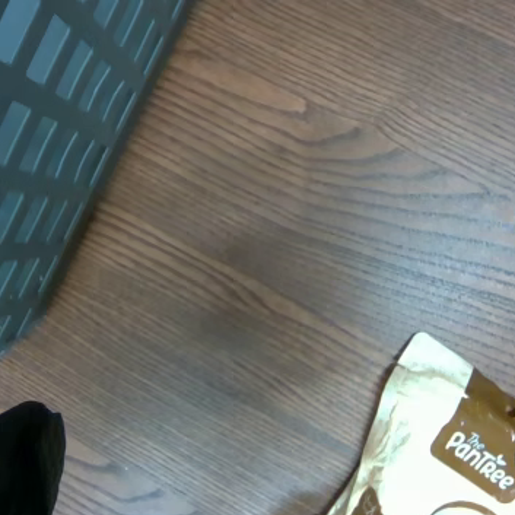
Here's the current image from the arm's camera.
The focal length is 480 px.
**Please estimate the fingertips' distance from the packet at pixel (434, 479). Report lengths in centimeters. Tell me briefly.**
24.3 centimeters from the fingertips.

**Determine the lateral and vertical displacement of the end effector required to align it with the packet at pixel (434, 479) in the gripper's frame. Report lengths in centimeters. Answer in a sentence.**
You'd move 9.5 centimeters to the right and 17.8 centimeters down.

